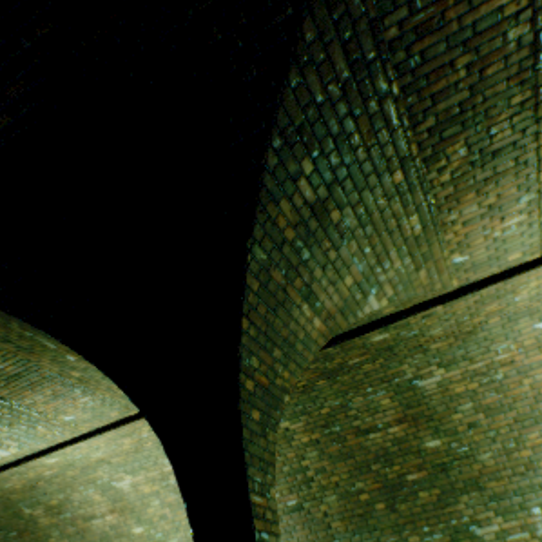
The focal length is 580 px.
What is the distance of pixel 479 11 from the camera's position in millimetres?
3927

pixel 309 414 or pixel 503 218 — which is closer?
pixel 503 218

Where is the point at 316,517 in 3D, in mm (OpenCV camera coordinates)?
(692, 3724, 8309)

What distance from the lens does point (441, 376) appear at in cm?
773

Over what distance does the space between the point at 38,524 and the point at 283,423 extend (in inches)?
199

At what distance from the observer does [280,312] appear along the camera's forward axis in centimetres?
462

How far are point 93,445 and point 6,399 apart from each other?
1760 millimetres

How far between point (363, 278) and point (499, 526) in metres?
4.46

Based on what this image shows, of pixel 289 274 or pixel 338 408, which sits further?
pixel 338 408

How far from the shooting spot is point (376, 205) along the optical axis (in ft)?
16.2

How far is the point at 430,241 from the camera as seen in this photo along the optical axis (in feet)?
18.6

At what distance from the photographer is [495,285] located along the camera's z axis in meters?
6.43

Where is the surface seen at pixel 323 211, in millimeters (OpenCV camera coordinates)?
(371, -401, 4579)

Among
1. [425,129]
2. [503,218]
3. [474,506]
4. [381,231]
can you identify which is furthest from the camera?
[474,506]

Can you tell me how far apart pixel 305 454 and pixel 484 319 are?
3.14 m

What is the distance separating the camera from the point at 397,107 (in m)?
4.34

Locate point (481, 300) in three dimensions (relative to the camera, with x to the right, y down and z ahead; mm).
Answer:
(2246, 380, 6617)

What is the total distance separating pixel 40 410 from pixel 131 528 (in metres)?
3.51

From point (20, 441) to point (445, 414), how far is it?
5.68 metres

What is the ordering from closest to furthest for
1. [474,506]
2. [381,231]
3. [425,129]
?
1. [425,129]
2. [381,231]
3. [474,506]

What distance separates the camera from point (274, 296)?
14.8 feet

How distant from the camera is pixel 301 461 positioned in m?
8.36
